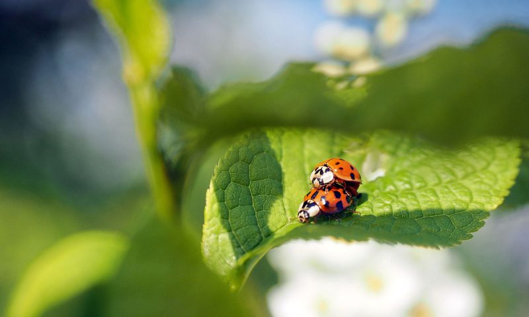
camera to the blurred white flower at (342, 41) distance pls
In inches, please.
It's about 4.7 inches away.
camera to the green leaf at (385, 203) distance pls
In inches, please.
It's about 3.2 inches away.
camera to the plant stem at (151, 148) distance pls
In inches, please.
It's about 3.2 inches away.
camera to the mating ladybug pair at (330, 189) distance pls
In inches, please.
It's about 3.6 inches away.
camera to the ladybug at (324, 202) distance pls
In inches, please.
It's about 3.5 inches away.
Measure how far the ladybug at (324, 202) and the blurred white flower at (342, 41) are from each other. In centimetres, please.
I get 4.0 centimetres.
